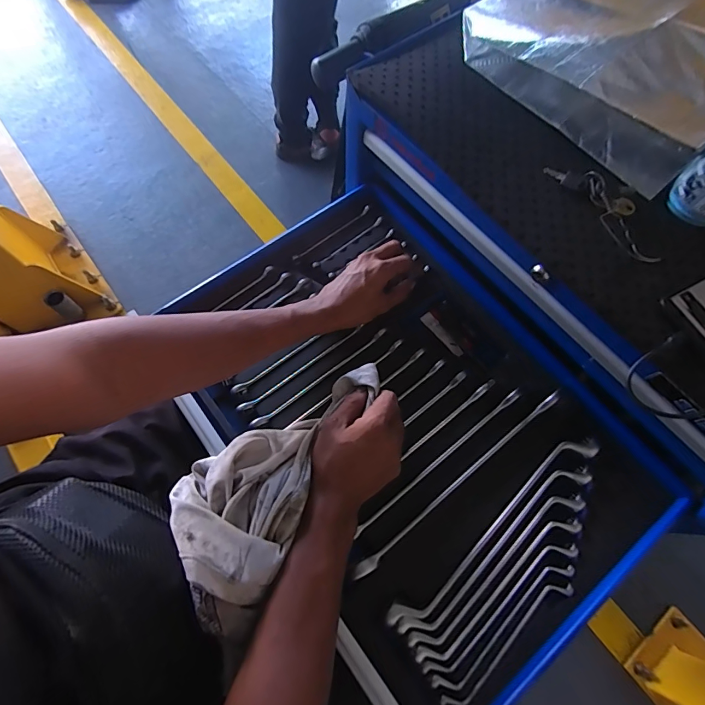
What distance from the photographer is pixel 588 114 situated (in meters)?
0.466

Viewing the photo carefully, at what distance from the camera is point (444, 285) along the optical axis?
59.4 centimetres

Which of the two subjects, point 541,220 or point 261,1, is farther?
point 261,1

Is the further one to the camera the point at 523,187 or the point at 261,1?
the point at 261,1

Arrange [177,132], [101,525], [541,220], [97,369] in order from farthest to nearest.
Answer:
[177,132] > [541,220] > [101,525] > [97,369]

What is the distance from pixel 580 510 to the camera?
1.575 ft

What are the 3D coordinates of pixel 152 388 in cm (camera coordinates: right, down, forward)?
(-17.6, 3.2, 35.8)

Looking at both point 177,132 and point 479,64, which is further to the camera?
point 177,132

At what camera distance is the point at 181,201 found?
1.627 metres

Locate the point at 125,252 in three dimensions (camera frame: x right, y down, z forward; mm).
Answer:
(-855, -378, 1529)

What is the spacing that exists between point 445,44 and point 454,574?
0.648 metres

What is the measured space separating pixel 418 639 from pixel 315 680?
14.1 centimetres

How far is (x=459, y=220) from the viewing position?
0.505 metres

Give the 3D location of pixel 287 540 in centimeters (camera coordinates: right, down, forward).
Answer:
(-6.3, 18.3, 39.5)

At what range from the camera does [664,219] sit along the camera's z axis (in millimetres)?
444

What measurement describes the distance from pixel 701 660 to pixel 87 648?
1.421 metres

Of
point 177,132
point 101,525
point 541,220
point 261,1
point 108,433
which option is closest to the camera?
point 101,525

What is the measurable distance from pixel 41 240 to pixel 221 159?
29.22 inches

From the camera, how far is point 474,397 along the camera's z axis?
1.689 feet

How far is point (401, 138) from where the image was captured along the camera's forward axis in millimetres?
496

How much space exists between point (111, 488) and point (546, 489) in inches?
19.02

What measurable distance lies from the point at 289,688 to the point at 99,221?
1.748 m

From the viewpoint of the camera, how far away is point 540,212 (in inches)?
17.15
